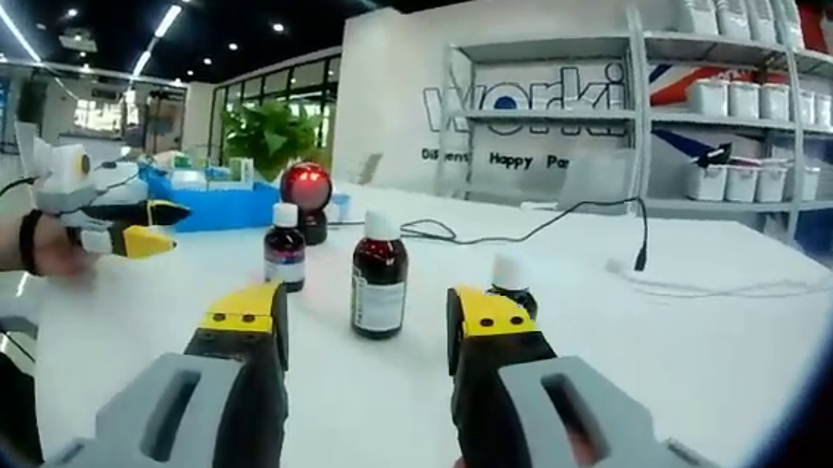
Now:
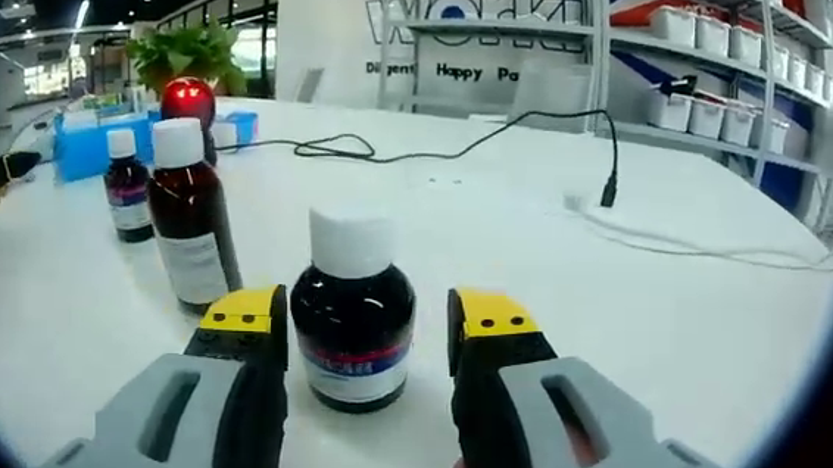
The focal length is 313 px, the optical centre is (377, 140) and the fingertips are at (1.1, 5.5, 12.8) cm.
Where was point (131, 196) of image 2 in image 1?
[292, 258]
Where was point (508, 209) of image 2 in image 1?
[567, 275]
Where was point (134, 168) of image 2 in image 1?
[292, 237]
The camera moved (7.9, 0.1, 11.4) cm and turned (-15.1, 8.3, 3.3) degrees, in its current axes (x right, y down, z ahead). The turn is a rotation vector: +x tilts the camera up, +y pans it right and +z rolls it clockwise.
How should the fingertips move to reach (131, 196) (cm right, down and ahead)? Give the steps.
In image 1: (292, 258)
Lens distortion: too large to triangulate
Estimated depth ≈ 20.4 cm
Right of the camera ≈ -21.1 cm
Down from the camera ≈ 4.8 cm
From the fingertips = (right, down, depth) − fingertips = (-21.1, 4.8, 20.4) − (1.1, 5.5, 12.8) = (-22.2, -0.7, 7.6) cm
Would the fingertips close on that exact spot? no
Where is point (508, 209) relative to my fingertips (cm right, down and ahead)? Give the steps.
In image 1: (567, 275)
Lens distortion: too large to triangulate
Estimated depth ≈ 31.8 cm
Right of the camera ≈ 14.5 cm
Down from the camera ≈ 7.6 cm
From the fingertips = (right, down, depth) − fingertips = (14.5, 7.6, 31.8) − (1.1, 5.5, 12.8) = (13.4, 2.1, 19.0) cm
Would the fingertips close on that exact spot? no
